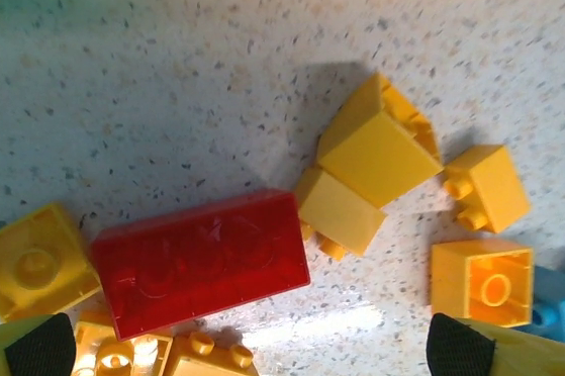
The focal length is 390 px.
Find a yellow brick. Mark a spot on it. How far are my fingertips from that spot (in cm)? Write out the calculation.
Where the fingertips would meet: pixel (250, 337), depth: about 9.3 cm
Yellow brick: pixel (377, 147), depth: about 13.0 cm
Forward = object depth - fingertip depth = 13.0 - 9.3 = 3.7 cm
Right of the fingertips: about 4.2 cm
Down from the fingertips: about -4.9 cm
Total distance = sqrt(forward^2 + right^2 + down^2) = sqrt(3.7^2 + 4.2^2 + (-4.9)^2) = 7.4 cm
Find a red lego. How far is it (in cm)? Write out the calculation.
Position in the image: (181, 266)
Opposite edges: (103, 288), (299, 229)
Size in the image = sqrt((299 - 103)^2 + (288 - 229)^2) = 205 px
Actual size: about 6.3 cm
Distance from the camera = focal length * actual size / size in the image = 390 * 6.3 / 205 = 12.0 cm
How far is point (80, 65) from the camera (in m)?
0.129
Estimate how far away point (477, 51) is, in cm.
16.4
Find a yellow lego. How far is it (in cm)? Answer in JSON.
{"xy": [30, 269], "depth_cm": 12.3}
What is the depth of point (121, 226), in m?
0.133
